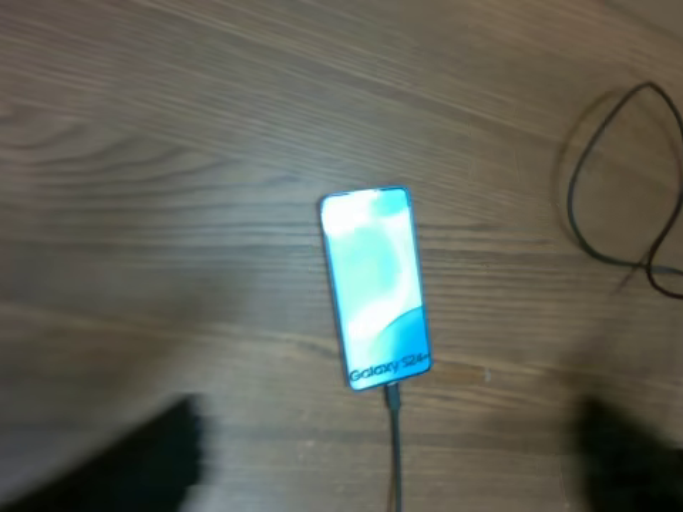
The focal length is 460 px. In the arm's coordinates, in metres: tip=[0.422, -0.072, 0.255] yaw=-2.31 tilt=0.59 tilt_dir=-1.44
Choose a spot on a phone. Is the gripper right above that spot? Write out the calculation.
Phone: at (366, 215)
Where the gripper would land: (232, 297)
Gap right in the image ≈ 0.101 m
Gap up in the image ≈ 0.063 m
Image right, in the arm's axes = (cos(yaw), sin(yaw)) = (cos(-2.31), sin(-2.31)) = (-0.674, -0.739)
Image up, in the arm's axes = (-sin(yaw), cos(yaw)) = (0.739, -0.674)
Move = gap right × image right + gap up × image up = 0.101 × (-0.674, -0.739) + 0.063 × (0.739, -0.674) = (-0.022, -0.117) m
Goal = tip + move = (0.422, -0.072) + (-0.022, -0.117) = (0.400, -0.189) m
Distance to move = √((-0.022)² + (-0.117)²) = 0.119 m
Lined up (within 0.02 m)? 0.119 ≥ 0.02, so no
